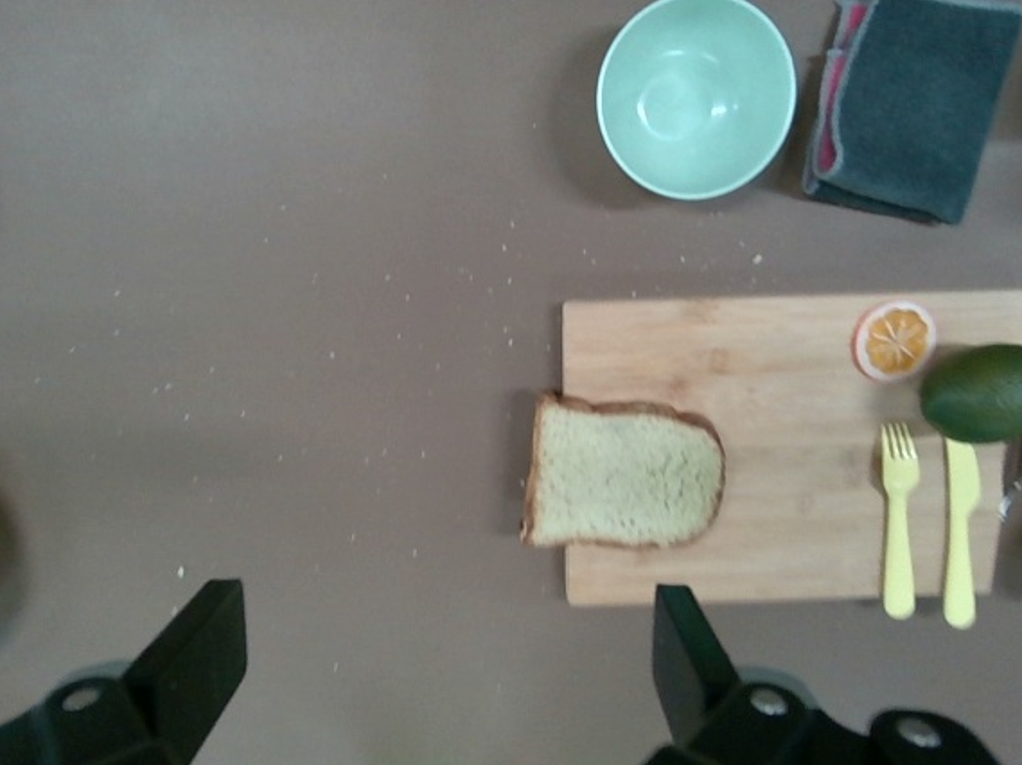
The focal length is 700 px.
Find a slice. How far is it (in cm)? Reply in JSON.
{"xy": [624, 471], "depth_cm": 49.8}
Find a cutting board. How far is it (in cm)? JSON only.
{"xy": [762, 363], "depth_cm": 49.7}
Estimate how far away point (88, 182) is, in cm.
48.8
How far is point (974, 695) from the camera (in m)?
0.57
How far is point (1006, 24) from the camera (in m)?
0.44
